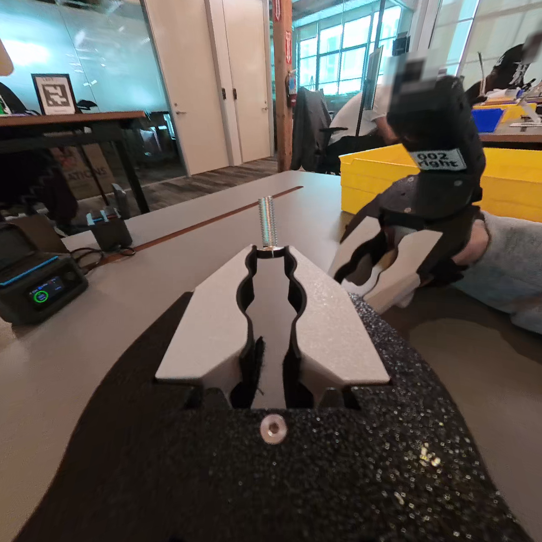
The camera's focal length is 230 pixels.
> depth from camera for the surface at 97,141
1.26 m
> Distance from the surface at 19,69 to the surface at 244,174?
2.59 m
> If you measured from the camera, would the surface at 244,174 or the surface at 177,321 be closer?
The surface at 177,321
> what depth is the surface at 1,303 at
0.22 m
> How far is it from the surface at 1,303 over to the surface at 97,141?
1.46 m
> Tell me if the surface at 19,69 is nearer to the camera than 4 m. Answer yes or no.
Yes
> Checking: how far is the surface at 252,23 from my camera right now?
3.76 m
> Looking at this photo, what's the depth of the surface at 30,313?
0.24 m
